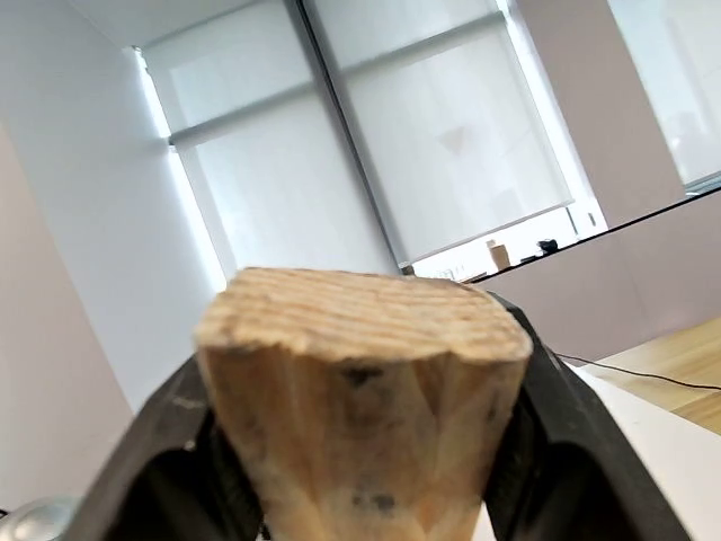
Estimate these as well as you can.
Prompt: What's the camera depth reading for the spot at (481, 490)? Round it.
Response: 7 centimetres.

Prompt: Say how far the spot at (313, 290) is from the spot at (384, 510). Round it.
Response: 4 centimetres.

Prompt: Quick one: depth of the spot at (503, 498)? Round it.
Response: 6 centimetres.

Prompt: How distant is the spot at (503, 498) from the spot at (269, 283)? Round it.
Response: 6 centimetres.

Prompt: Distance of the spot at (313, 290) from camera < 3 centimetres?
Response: No.

